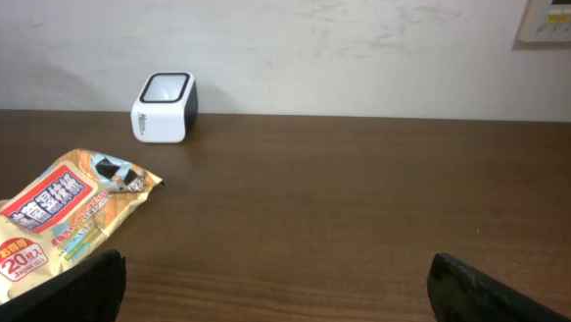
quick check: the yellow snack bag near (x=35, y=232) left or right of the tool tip left
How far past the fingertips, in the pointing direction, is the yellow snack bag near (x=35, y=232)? 16.8cm
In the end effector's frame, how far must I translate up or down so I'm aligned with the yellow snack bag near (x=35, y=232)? 12.4cm down
